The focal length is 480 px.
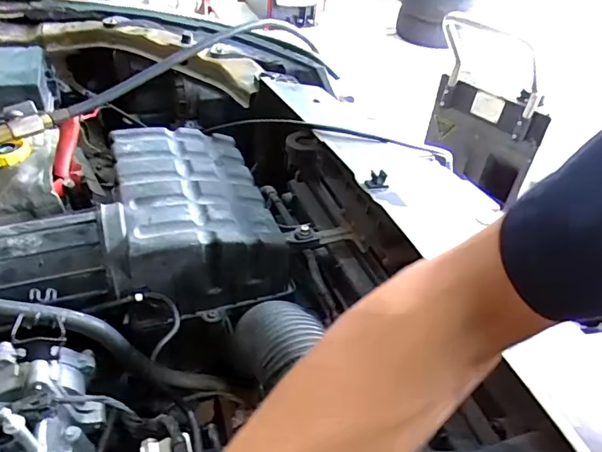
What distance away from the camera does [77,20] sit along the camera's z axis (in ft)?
2.720

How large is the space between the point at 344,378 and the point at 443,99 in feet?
4.150

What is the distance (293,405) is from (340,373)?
2.7 cm

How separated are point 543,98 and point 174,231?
1024 mm

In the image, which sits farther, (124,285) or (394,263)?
(394,263)

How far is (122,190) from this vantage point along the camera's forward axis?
0.550 m

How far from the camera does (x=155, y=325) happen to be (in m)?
0.532

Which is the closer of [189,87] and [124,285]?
[124,285]

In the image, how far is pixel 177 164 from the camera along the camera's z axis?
60.6cm

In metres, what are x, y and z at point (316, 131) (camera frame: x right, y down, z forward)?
(0.020, -0.123, 0.623)

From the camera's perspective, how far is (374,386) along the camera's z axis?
233 mm

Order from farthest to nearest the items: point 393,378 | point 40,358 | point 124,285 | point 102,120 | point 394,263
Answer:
point 102,120 > point 394,263 > point 124,285 > point 40,358 > point 393,378

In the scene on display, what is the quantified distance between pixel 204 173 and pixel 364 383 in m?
0.435

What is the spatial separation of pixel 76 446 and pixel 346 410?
1.044 ft

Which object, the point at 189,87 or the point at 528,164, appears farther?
the point at 528,164

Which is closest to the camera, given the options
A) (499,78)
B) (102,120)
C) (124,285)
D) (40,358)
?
(40,358)

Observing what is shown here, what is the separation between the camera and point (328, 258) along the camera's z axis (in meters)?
0.628

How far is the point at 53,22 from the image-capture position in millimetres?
810

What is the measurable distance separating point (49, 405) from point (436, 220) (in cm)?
53.8

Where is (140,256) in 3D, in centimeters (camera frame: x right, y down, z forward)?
(-16.3, 3.1, 47.6)

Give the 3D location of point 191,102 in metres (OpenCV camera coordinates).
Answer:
(-0.188, -0.211, 0.805)

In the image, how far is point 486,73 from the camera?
1.326 m

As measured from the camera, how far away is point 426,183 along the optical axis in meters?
0.695
